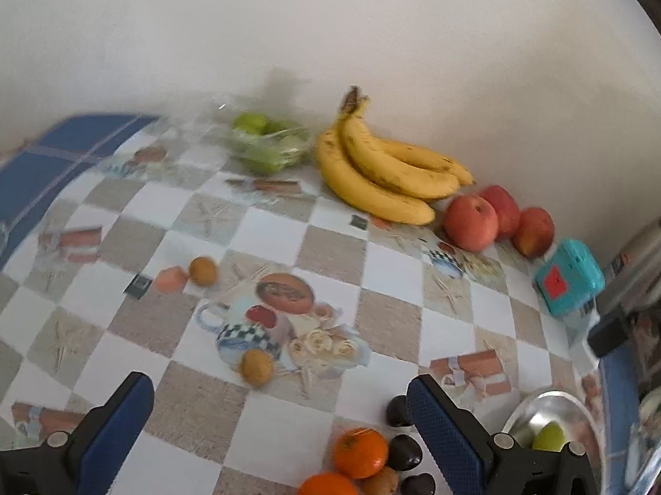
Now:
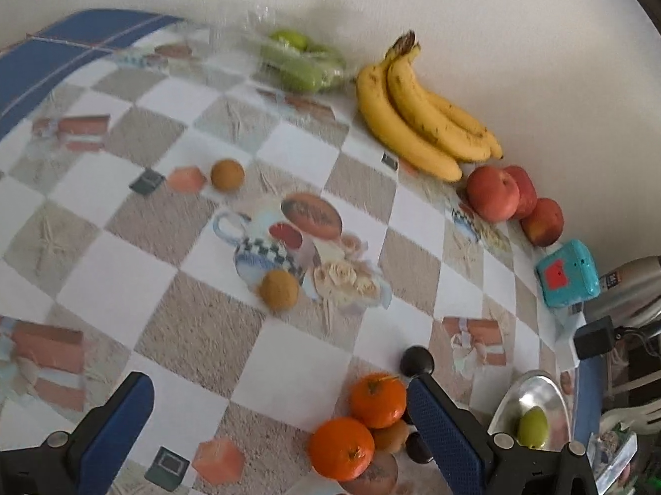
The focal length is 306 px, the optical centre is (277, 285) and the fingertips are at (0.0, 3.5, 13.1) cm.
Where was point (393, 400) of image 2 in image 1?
[372, 451]
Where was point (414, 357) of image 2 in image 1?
[399, 407]
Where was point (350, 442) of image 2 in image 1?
[330, 493]
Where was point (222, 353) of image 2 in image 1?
[213, 426]
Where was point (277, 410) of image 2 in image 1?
[266, 471]
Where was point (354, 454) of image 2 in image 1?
out of view
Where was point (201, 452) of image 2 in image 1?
out of view
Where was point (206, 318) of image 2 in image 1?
[197, 398]
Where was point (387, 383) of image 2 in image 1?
[362, 436]
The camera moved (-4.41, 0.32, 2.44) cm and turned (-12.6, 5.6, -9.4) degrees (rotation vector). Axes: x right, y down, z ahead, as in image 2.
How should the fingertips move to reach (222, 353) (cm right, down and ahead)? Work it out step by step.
Match in image 1: (213, 426)
Lens distortion: too large to triangulate
Estimated depth ≈ 18.3 cm
Right of the camera ≈ -3.4 cm
Down from the camera ≈ 4.2 cm
Offset = (right, down, depth) − fingertips = (-3.4, 4.2, 18.3) − (0.0, 3.5, 13.1) = (-3.4, 0.7, 5.2) cm
Is that point where the fingertips would close? no
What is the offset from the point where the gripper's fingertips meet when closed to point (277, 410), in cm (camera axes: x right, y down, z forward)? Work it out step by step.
Match in image 1: (266, 471)
Lens distortion: too large to triangulate
Estimated depth ≈ 17.8 cm
Right of the camera ≈ 0.0 cm
Down from the camera ≈ 7.8 cm
Offset = (right, down, depth) − fingertips = (0.0, 7.8, 17.8) − (0.0, 3.5, 13.1) = (0.0, 4.3, 4.7) cm
Is that point where the fingertips would close? no
